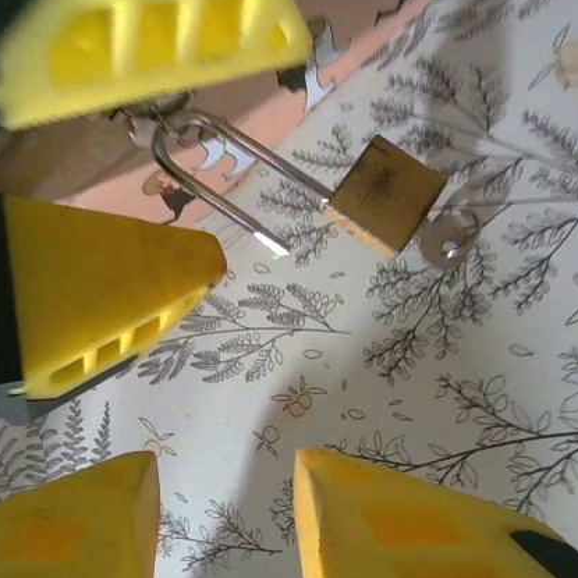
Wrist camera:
Query: The small brass padlock @ 390,192 would fall on which page of a book spread, left or right, if the image is printed mirrored?
Result: Left.
Query: If you cut the picture in two and binned the half with the small brass padlock @ 390,192, which half, left or right, did you bin?
Result: Right.
